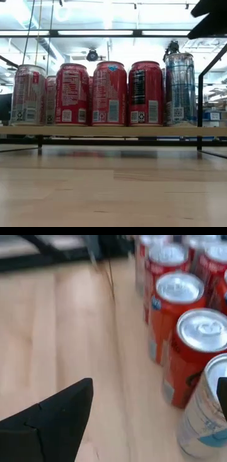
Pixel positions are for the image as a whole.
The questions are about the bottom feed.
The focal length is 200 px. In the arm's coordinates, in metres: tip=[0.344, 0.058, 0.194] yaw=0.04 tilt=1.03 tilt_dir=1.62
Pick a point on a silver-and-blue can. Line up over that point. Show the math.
Silver-and-blue can: pixel (204, 414)
Where the gripper would land: (149, 451)
Offset right in the image ≈ 0.039 m
Offset up in the image ≈ 0.005 m
Image right, in the arm's axes = (cos(yaw), sin(yaw)) = (cos(0.04), sin(0.04)) = (0.999, 0.040)
Image up, in the arm's axes = (-sin(yaw), cos(yaw)) = (-0.040, 0.999)
Move = offset right · image right + offset up · image up = 0.039 · (0.999, 0.040) + 0.005 · (-0.040, 0.999) = (0.039, 0.007) m
Target = tip + move = (0.344, 0.058) + (0.039, 0.007) = (0.383, 0.065) m
Distance to move = √(0.039² + 0.007²) = 0.040 m
Lined up to begin with (within 0.02 m)? 0.040 ≥ 0.02, so no
